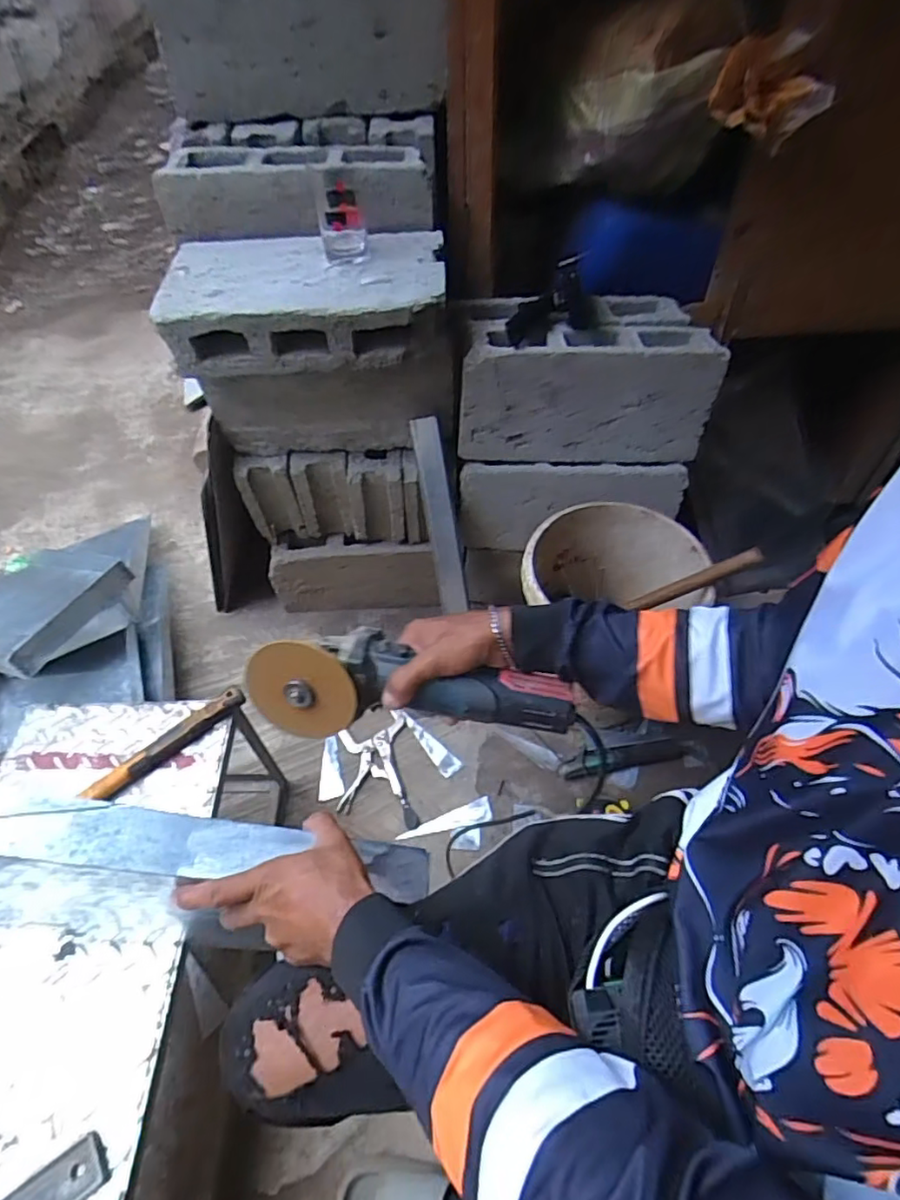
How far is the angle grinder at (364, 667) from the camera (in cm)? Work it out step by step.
Opposite edges: (244, 692), (562, 683)
Real size ≈ 28.7 cm
Size in pixels = √((562 - 244)² + (692 - 683)²) = 318 px
Focal length ≈ 590 px
Depth = focal length · real size / size in pixels = 590 · 28.7 / 318 = 53.2 cm
